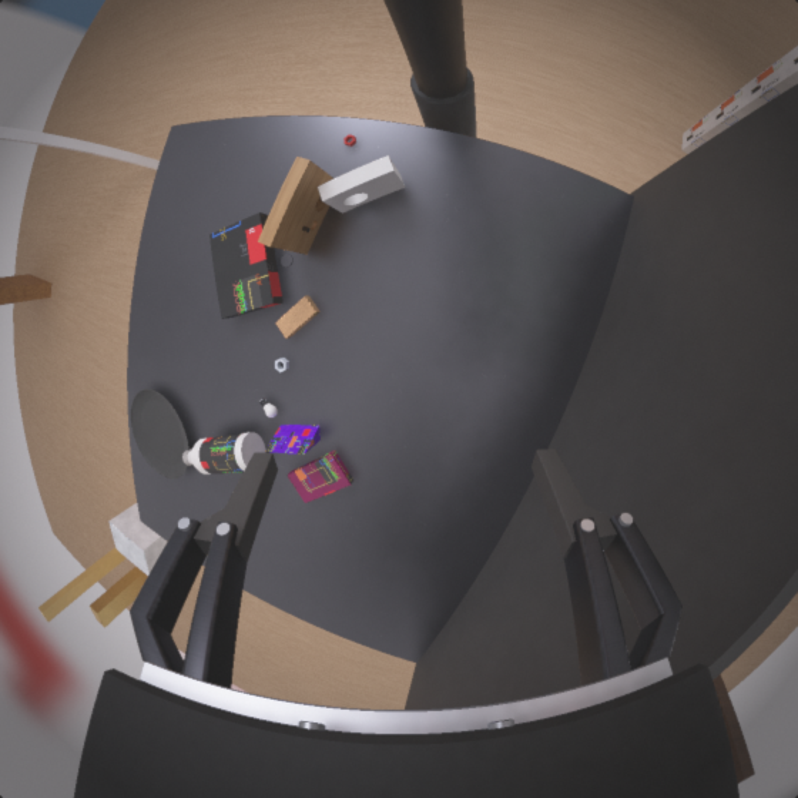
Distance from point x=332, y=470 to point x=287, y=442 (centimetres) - 8 cm
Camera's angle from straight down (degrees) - 20°
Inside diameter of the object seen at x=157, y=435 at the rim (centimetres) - 20 cm
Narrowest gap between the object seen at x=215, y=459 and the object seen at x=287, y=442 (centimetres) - 4 cm
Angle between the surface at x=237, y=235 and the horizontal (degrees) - 0°
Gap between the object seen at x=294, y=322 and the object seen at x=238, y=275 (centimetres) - 2 cm
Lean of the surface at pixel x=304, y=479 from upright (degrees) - 90°
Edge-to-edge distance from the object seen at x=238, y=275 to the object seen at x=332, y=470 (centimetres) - 24 cm
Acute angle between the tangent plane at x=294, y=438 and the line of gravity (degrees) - 22°
